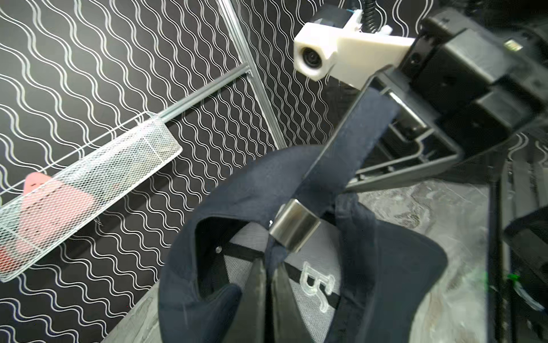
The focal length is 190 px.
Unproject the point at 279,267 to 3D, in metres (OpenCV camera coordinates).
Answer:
(0.004, 0.044, 0.085)

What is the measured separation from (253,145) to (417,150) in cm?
78.5

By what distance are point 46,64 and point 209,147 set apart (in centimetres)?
42.6

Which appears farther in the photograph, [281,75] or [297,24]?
[281,75]

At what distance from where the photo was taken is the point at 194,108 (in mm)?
667

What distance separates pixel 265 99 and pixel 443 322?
31.73 inches

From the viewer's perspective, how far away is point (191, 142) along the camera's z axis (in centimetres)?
67.3

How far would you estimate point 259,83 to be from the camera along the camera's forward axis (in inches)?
32.35

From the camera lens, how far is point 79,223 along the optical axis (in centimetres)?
39.3

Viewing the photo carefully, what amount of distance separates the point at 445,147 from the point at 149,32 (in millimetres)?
696

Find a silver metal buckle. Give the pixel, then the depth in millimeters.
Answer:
(294, 227), 98 millimeters

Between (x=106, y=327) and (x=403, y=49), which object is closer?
(x=403, y=49)

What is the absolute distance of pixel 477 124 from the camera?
0.096m

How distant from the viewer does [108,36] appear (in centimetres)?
47.6

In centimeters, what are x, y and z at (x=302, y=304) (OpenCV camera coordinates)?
(1.9, 7.6, 10.9)

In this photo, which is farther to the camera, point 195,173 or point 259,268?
point 195,173

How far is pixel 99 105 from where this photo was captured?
19.11 inches

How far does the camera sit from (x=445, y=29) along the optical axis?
10.0 cm
